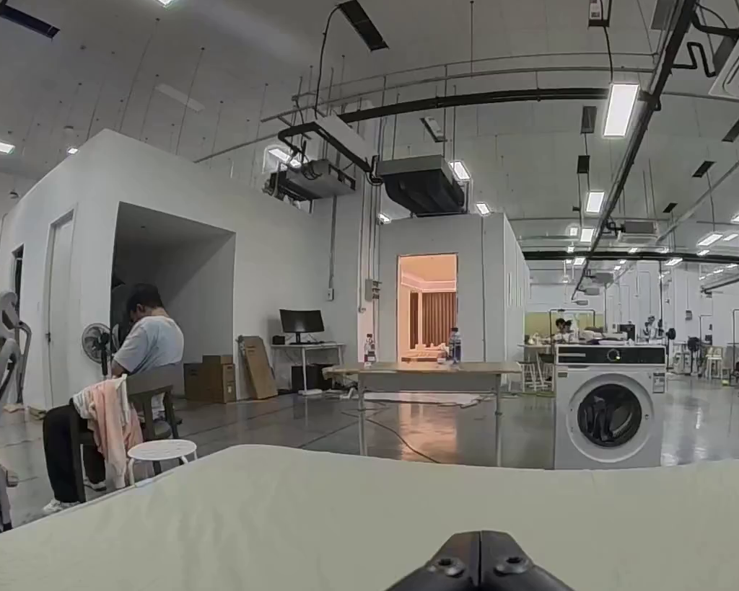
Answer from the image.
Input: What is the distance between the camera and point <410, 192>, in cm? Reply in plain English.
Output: Looking through the camera, point <410, 192> is about 633.9 centimeters away.
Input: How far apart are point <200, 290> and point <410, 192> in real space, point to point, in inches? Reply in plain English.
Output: The distance from point <200, 290> to point <410, 192> is 137.0 inches.
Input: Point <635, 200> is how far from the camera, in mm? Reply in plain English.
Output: From where the picture was taken, point <635, 200> is about 7693 millimeters away.
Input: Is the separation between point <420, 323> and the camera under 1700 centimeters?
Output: yep
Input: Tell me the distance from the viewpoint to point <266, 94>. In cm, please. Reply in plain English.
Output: Point <266, 94> is at a depth of 693.9 centimeters.
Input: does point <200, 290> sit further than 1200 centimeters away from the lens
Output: nope
